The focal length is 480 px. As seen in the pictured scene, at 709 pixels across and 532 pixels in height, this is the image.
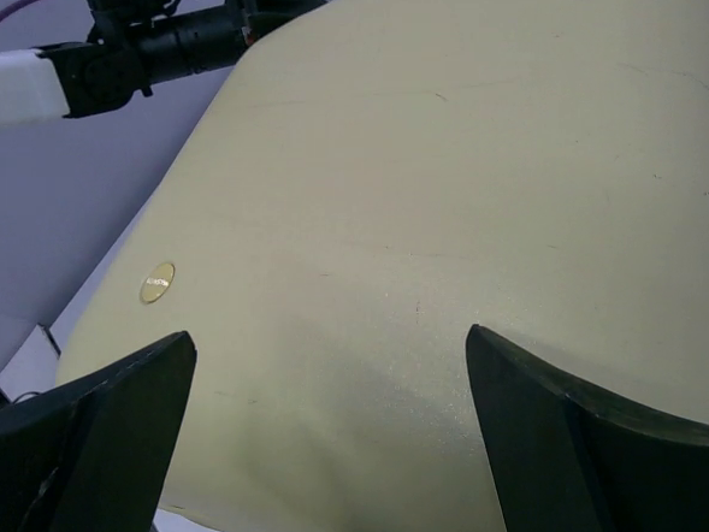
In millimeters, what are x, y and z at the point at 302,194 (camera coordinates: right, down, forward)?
(-26, -35, 234)

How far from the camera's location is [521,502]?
0.103m

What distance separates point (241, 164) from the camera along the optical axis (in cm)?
27.5

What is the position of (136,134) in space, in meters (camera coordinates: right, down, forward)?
(-0.345, -0.208, 0.742)

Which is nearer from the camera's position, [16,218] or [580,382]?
[580,382]

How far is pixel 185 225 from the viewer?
0.269 metres

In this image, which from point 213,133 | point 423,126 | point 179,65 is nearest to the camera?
point 423,126

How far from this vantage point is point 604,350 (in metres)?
0.142

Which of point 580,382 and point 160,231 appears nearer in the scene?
point 580,382

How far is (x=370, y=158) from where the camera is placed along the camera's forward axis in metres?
0.226

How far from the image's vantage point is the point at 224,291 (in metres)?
0.222

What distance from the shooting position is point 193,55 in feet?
1.458

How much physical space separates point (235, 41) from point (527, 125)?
1.116 ft

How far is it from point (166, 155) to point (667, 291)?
784 mm

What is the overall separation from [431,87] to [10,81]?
34.6cm

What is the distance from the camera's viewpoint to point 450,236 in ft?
0.600

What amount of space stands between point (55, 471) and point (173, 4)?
0.472 meters

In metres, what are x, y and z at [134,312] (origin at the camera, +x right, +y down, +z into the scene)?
(-0.116, 0.025, 0.245)

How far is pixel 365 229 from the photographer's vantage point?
204mm

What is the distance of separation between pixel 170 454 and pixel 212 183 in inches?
7.44

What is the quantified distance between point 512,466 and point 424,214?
10.9 centimetres

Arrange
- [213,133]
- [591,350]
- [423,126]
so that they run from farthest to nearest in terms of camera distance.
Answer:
[213,133] > [423,126] > [591,350]
